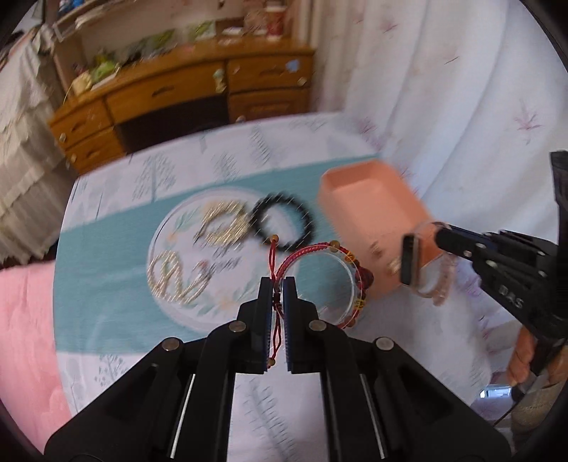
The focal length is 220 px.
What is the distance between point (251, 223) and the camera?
289 millimetres

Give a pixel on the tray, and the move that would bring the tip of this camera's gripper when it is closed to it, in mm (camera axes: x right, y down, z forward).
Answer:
(369, 210), offset (141, -56, 185)

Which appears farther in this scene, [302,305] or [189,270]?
[189,270]

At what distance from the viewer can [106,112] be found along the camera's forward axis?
1.919 ft

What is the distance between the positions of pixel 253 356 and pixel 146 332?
9.11 inches

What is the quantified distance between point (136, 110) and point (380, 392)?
983 millimetres

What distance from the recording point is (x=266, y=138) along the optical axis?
0.401 meters

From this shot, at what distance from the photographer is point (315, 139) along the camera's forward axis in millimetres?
405

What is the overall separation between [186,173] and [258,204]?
151 millimetres

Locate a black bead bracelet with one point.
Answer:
[284,223]

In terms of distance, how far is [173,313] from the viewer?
0.228 meters

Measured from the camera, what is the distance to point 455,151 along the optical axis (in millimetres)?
309

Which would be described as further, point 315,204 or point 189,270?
point 315,204

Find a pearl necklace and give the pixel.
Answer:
[174, 273]

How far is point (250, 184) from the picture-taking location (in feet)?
1.104

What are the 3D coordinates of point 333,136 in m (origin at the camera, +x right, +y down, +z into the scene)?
(0.114, -0.181, 0.416)

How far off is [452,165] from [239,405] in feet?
1.719

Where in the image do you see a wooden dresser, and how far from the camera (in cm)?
(177,92), 65.9 cm

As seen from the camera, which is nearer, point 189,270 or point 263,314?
point 263,314

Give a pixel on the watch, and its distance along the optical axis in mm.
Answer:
[411, 261], 151 mm

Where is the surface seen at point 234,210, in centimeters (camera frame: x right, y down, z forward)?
(-6.3, -2.0, 30.6)

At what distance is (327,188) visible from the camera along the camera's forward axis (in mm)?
280

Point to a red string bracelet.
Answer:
(319,280)
